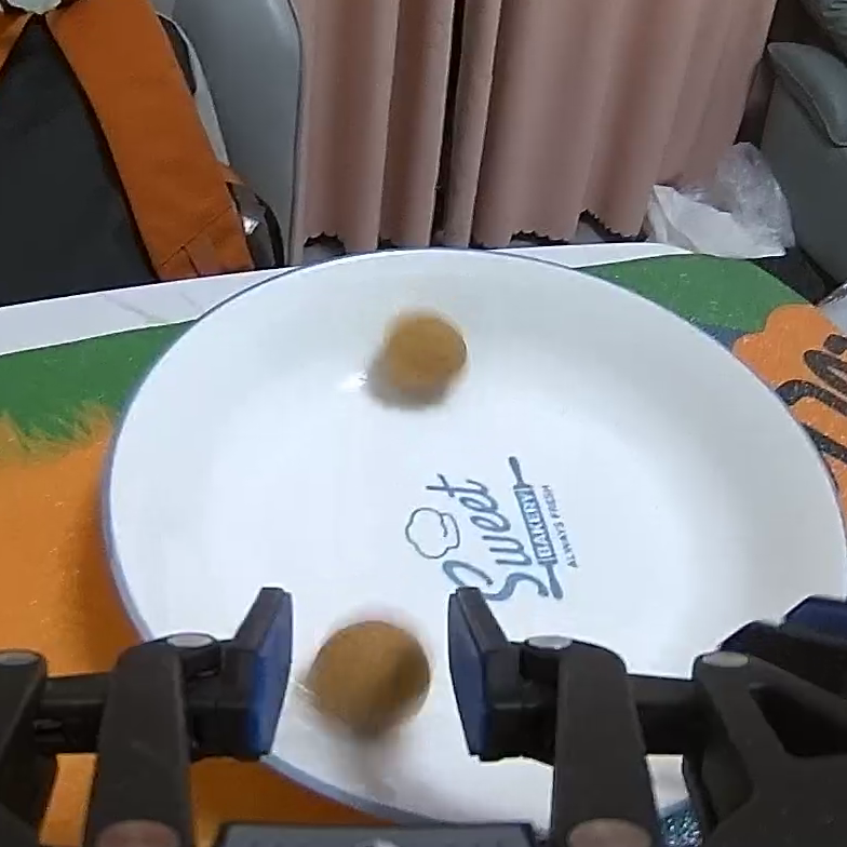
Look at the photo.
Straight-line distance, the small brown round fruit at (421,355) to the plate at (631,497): 82 mm.
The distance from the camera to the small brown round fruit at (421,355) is 263 mm.
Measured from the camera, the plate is 247 mm away.
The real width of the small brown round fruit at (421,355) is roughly 27 mm.
